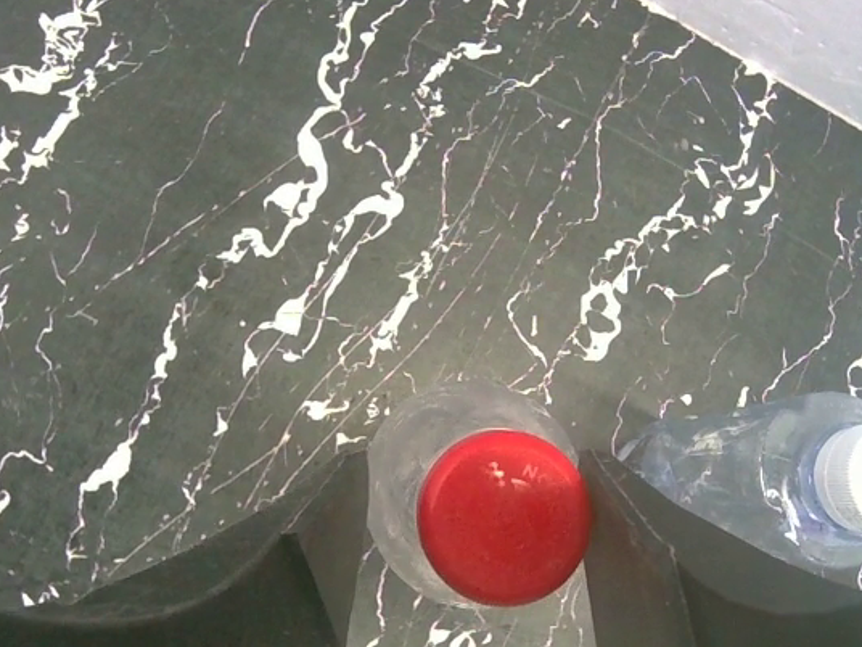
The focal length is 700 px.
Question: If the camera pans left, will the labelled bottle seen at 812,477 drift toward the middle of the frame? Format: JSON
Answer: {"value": "no"}

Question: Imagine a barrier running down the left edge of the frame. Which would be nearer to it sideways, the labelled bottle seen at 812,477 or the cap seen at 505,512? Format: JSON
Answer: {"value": "the cap"}

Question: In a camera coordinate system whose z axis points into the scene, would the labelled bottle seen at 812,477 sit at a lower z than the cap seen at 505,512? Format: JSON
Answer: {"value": "no"}

